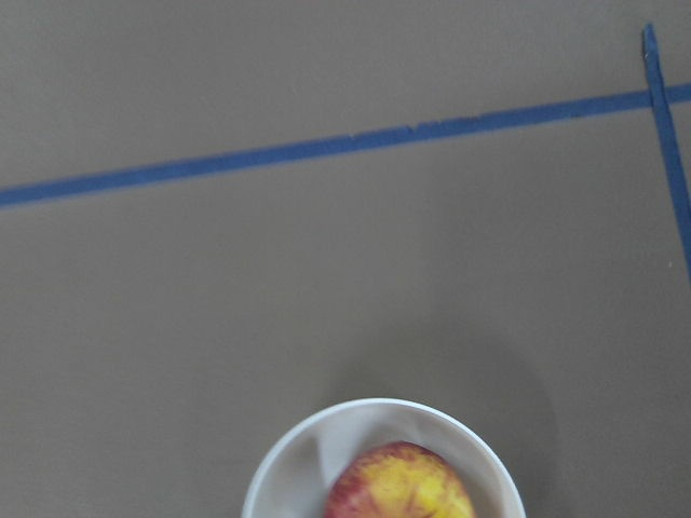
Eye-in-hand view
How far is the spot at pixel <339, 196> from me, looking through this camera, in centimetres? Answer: ~25.1 cm
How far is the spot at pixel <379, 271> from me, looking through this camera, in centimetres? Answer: ~24.7 cm
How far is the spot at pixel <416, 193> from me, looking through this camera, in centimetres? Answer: ~25.0 cm
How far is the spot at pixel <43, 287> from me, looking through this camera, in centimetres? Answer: ~25.3 cm
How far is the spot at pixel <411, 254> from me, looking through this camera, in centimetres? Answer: ~24.8 cm
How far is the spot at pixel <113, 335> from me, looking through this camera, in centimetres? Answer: ~25.1 cm
